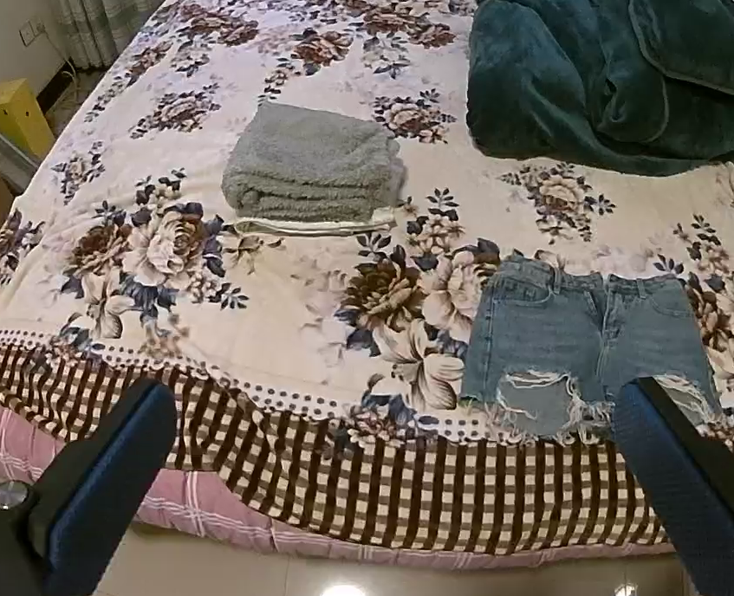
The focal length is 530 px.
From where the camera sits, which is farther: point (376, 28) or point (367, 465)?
point (376, 28)

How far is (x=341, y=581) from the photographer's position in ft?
3.603

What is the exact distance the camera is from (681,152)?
1.056 m

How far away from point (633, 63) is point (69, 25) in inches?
99.41

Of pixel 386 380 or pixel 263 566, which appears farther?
pixel 263 566

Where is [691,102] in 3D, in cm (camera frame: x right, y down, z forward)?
(74.4, -42.5, 98.7)

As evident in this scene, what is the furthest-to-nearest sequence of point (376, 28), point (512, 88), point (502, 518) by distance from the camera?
point (376, 28) > point (512, 88) > point (502, 518)

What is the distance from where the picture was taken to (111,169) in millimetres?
1176

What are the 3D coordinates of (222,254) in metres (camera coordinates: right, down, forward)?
(-0.283, -0.081, 1.009)

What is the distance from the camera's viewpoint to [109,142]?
4.070 feet

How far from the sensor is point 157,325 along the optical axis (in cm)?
91.8

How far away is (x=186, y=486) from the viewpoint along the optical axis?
2.513ft

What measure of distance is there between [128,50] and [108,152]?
57.0cm

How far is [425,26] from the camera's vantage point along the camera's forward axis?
4.745ft

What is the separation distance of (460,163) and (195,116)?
2.249ft

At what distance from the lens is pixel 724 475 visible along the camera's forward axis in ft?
0.297

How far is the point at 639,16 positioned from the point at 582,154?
364 millimetres

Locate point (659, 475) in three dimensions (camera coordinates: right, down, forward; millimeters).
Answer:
(69, 45, 109)

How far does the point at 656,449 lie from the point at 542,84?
1103 mm

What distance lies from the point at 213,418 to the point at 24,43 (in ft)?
7.474

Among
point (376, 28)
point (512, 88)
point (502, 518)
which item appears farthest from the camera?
point (376, 28)

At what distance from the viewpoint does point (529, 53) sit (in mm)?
1065

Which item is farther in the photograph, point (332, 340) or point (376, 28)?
point (376, 28)
